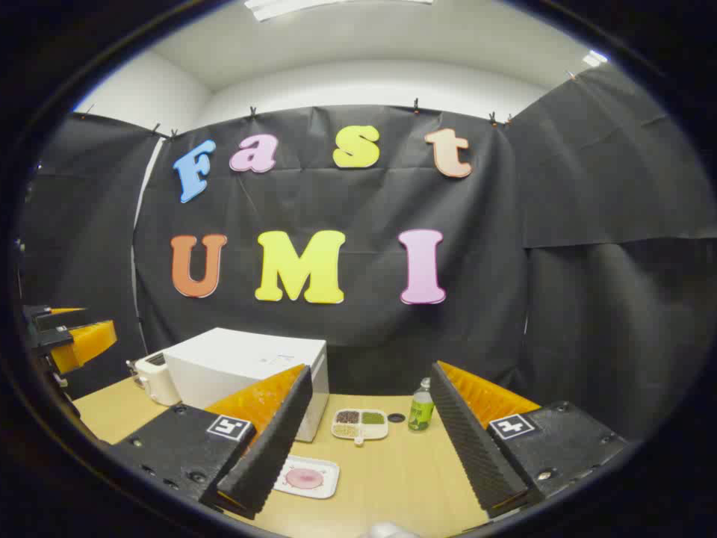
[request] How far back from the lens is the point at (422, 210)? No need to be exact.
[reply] Roughly 854 millimeters
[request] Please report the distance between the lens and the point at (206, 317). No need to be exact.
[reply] Roughly 850 millimeters
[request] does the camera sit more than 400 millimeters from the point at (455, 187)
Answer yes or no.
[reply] Yes
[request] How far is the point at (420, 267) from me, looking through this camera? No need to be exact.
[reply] Roughly 845 millimeters
